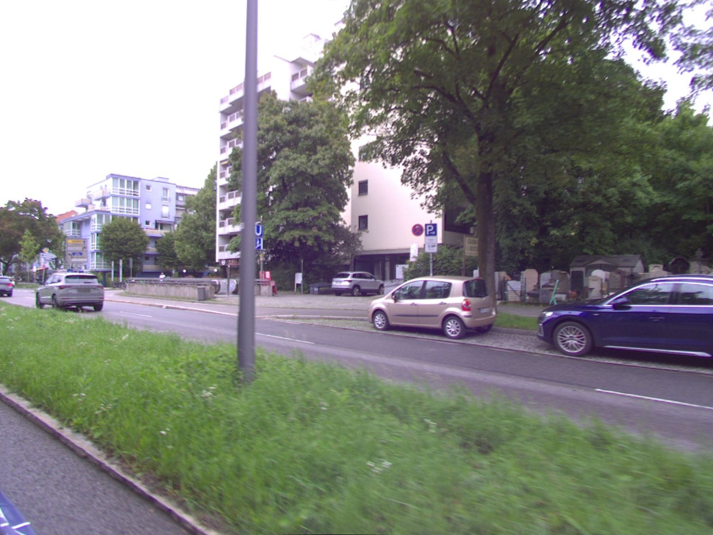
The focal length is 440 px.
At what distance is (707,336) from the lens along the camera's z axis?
8129 mm

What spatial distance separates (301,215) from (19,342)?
22.8 metres

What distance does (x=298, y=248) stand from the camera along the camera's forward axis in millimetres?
32805

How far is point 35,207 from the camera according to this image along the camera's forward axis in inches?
2572

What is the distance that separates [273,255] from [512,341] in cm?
2735

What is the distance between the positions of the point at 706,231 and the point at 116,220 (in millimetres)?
65716

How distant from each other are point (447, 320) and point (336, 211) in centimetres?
1899

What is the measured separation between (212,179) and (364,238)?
3090 cm

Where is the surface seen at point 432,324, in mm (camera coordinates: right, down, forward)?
(2037, 1499, 12128)

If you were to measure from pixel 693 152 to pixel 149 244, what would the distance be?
68.5 m

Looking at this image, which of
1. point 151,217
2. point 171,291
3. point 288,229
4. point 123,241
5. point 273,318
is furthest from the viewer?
point 151,217

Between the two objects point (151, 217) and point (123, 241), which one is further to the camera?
point (151, 217)

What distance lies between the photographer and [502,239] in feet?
85.1

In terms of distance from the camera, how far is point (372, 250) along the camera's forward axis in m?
35.5

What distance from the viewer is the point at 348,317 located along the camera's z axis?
15.7 meters

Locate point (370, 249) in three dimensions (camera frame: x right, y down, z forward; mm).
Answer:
(1054, -1391, 35611)

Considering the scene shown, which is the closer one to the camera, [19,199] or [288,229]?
[288,229]

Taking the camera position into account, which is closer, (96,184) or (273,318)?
(273,318)

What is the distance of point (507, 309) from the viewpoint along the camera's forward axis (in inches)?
549

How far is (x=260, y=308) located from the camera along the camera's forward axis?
19.5 metres

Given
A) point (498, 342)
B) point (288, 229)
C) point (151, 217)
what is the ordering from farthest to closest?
point (151, 217), point (288, 229), point (498, 342)

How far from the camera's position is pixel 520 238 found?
22.7 m

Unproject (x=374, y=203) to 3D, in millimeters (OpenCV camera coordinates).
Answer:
(1409, -4973, 35397)
